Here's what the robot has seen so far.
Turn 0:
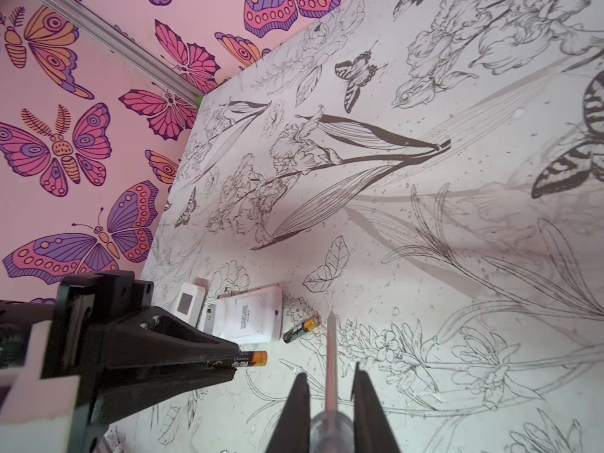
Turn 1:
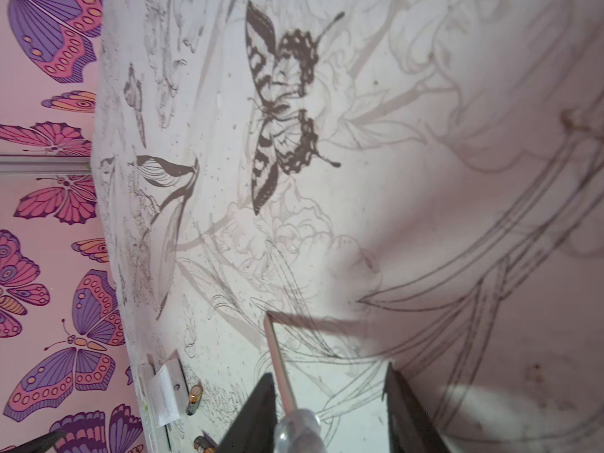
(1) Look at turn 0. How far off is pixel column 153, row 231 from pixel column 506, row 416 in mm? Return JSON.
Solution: {"result_mm": 778}
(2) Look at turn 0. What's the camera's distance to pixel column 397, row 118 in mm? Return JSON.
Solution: {"result_mm": 288}
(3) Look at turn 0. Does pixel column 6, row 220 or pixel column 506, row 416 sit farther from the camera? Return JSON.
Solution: {"result": "pixel column 6, row 220"}
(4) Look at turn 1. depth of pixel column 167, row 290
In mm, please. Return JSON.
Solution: {"result_mm": 329}
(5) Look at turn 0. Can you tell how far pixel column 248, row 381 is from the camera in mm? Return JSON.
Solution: {"result_mm": 323}
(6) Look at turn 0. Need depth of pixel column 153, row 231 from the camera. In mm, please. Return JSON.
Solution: {"result_mm": 757}
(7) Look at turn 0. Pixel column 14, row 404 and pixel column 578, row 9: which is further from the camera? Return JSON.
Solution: {"result": "pixel column 578, row 9"}
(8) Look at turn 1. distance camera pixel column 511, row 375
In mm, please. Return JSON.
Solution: {"result_mm": 66}
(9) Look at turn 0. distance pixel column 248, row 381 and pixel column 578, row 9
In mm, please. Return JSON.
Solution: {"result_mm": 433}
